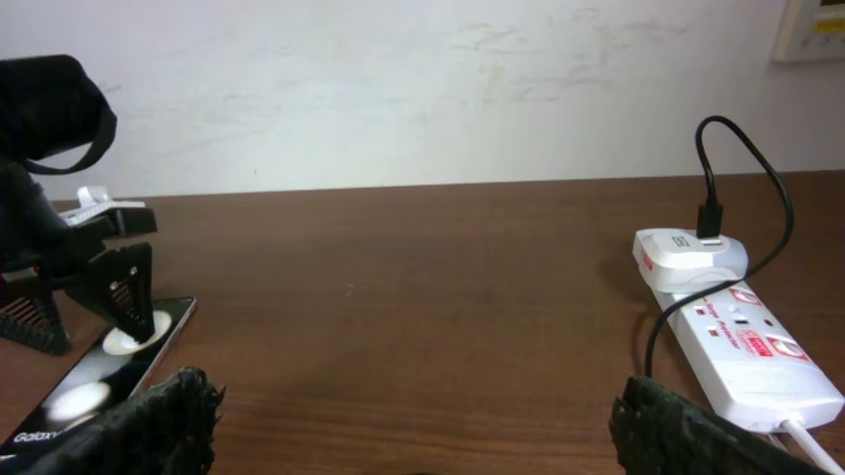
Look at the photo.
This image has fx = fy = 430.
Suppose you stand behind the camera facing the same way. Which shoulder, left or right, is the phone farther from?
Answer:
right
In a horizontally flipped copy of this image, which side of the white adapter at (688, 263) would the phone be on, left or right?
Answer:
right
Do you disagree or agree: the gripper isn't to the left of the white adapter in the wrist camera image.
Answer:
disagree
